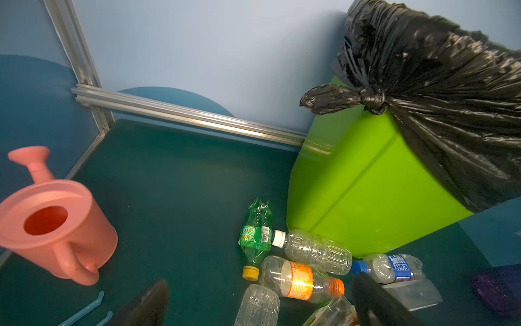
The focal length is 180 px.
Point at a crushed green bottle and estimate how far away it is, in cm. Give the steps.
Position in the image: (257, 229)
Opposite edges: (240, 235), (271, 242)
Size in pixels = √((271 − 240)² + (242 − 235)²) = 32 px
True size ≈ 6.4 cm
Distance from the camera = focal length × true size ÷ size in pixels = 180 × 6.4 ÷ 32 = 36.0 cm
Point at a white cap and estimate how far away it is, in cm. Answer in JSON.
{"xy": [279, 237], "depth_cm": 37.4}
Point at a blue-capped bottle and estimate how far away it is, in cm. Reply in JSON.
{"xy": [389, 268], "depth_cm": 38.7}
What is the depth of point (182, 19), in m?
0.39
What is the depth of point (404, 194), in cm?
27.7
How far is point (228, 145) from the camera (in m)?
0.56
